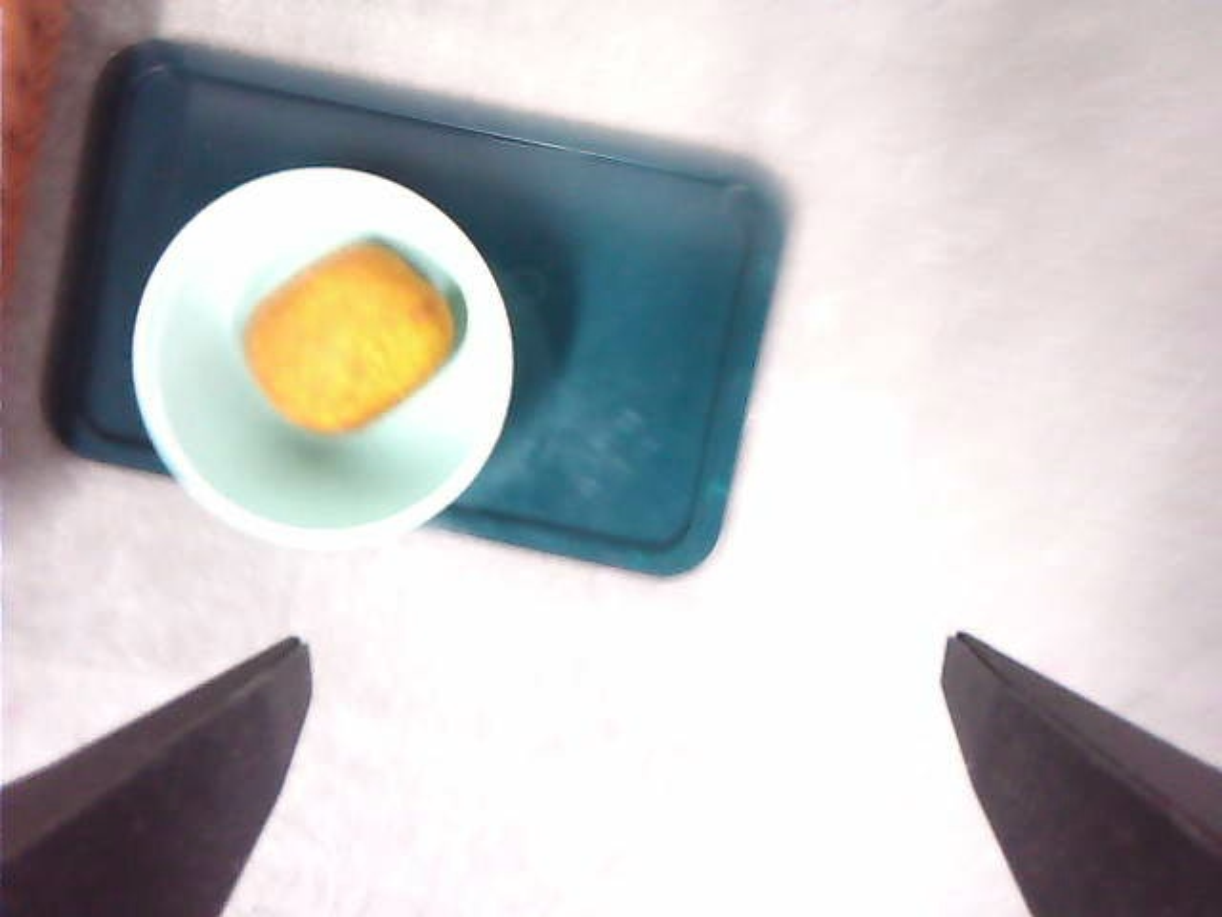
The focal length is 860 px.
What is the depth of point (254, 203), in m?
0.281
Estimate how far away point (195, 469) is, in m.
0.285
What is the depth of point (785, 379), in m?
0.339
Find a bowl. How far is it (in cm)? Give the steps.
Location: (298, 488)
Edge pixels: (321, 169), (321, 547)
Apparent span = 547 - 169 = 378 px
Physical span ≈ 12.2 cm
Distance = focal length × physical span / apparent span = 860 × 12.2 / 378 = 27.8 cm
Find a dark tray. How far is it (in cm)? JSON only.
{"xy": [631, 249], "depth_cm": 33.3}
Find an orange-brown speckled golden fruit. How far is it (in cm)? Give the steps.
Location: (340, 342)
Edge pixels: (265, 393), (430, 283)
Apparent span = √((430 - 265)² + (393 - 283)²) = 198 px
Physical span ≈ 6.9 cm
Distance = focal length × physical span / apparent span = 860 × 6.9 / 198 = 30.0 cm
